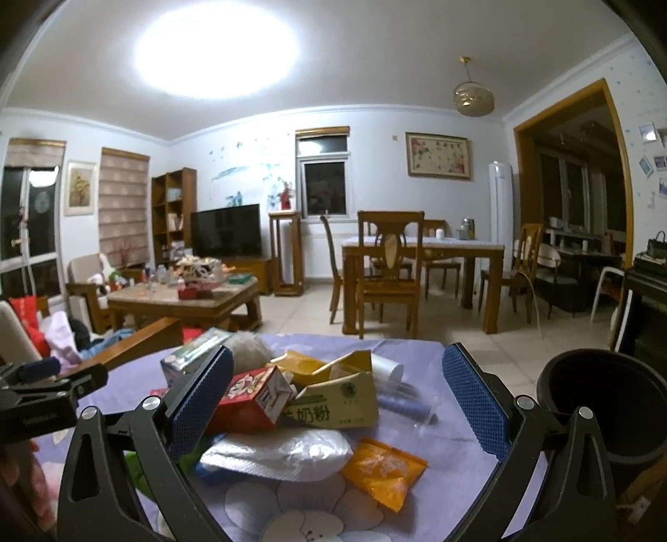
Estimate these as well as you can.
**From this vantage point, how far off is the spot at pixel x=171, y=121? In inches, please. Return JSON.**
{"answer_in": 114.6}

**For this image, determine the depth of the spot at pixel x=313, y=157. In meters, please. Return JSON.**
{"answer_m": 3.528}

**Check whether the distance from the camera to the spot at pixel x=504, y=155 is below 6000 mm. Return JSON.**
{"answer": true}

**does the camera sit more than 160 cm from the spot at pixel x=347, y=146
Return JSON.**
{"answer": true}

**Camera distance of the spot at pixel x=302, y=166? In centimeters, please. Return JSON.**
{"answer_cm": 358.9}

